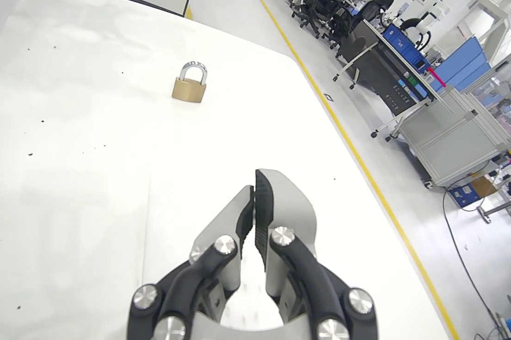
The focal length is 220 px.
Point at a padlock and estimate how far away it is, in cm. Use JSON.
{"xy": [186, 89], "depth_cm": 32.2}
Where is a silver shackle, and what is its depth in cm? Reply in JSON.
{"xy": [187, 65], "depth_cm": 30.0}
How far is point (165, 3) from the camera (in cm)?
165.0
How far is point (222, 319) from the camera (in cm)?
20.0
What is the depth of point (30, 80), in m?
0.240
